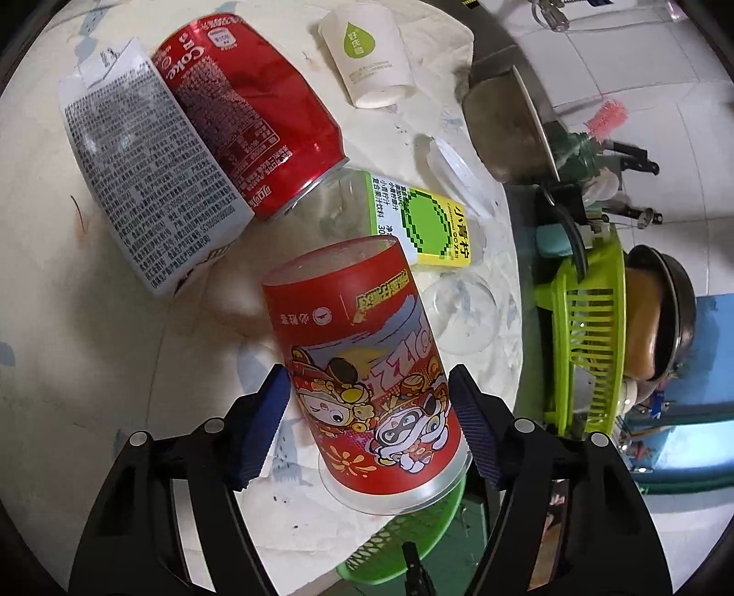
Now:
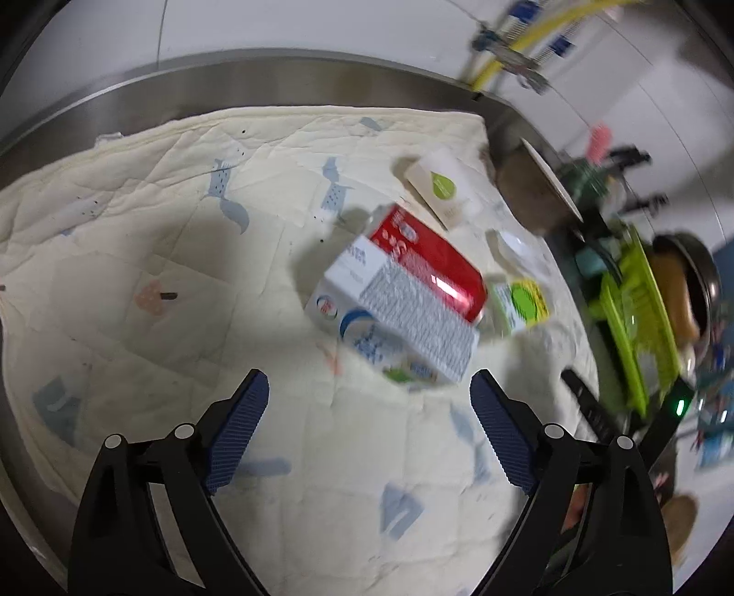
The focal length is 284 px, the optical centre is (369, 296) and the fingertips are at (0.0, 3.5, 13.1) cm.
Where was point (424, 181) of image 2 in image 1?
[336, 33]
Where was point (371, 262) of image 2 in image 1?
[117, 68]
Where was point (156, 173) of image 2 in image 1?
out of view
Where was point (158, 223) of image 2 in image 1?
out of view
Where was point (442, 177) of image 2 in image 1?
[361, 31]
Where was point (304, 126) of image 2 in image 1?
out of view
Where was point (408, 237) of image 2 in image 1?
[217, 42]
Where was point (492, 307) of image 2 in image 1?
[362, 205]
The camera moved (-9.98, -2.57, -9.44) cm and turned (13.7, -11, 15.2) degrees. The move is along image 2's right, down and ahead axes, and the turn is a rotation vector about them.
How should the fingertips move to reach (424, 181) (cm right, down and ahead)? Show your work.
In image 1: (336, 33)
Lens distortion: too large to triangulate
Depth ≈ 29.0 cm
Right of the camera ≈ 6.0 cm
Down from the camera ≈ -12.6 cm
From the fingertips = (right, down, depth) - fingertips = (6.0, -12.6, 29.0) - (0.0, 3.5, 13.1) = (6.0, -16.1, 15.9) cm
Between the fingers? no
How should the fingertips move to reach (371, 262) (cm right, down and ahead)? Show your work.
In image 1: (117, 68)
Lens distortion: too large to triangulate
Depth ≈ 17.3 cm
Right of the camera = (x - centre x) * depth / focal length = (371 - 369) * 17.3 / 284 = 0.1 cm
Down from the camera = (y - centre y) * depth / focal length = (262 - 296) * 17.3 / 284 = -2.1 cm
From the fingertips = (right, down, depth) - fingertips = (0.1, -2.1, 17.3) - (0.0, 3.5, 13.1) = (0.1, -5.6, 4.2) cm
Between the fingers? no
